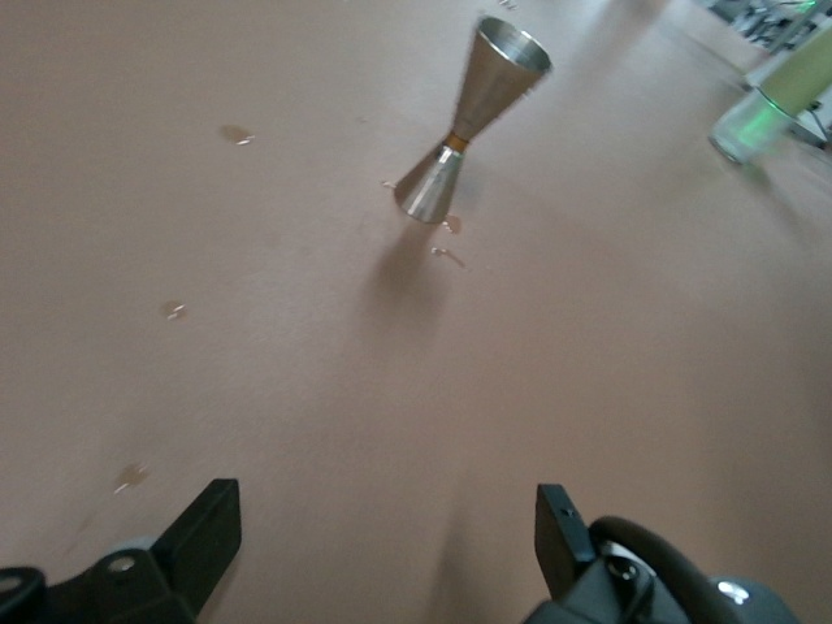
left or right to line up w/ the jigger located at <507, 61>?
right
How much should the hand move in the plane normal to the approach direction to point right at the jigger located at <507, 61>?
right: 0.054 m, up: 0.181 m
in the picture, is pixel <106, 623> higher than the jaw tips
no
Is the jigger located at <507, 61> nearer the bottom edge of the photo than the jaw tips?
no
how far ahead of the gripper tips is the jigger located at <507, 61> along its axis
approximately 0.102 m
